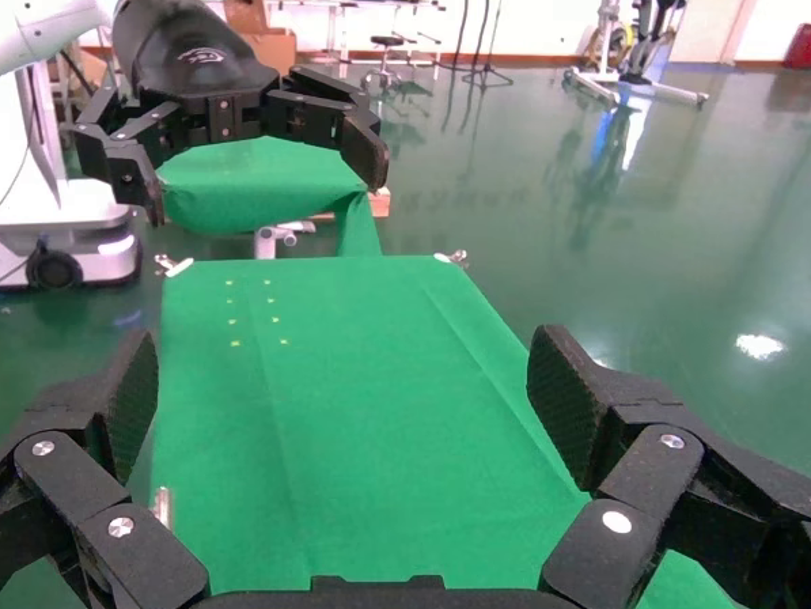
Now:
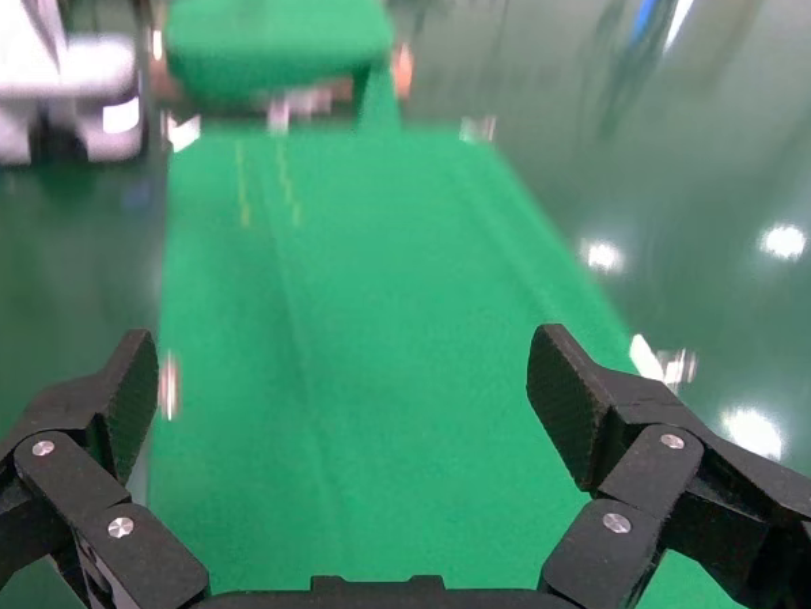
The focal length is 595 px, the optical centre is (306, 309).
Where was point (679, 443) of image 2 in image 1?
on the gripper
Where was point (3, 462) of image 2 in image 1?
on the gripper
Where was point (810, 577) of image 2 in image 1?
on the gripper
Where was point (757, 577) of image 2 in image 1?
on the gripper
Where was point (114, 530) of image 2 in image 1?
on the gripper
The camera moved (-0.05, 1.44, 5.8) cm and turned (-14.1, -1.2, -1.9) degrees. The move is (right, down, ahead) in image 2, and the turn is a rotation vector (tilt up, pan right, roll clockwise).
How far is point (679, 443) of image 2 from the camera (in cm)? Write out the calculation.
In image 1: it moves with the camera, so can't triangulate
Depth by eye: about 9.8 cm
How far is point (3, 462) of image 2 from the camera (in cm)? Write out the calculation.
In image 1: it moves with the camera, so can't triangulate
Depth by eye: about 9.9 cm
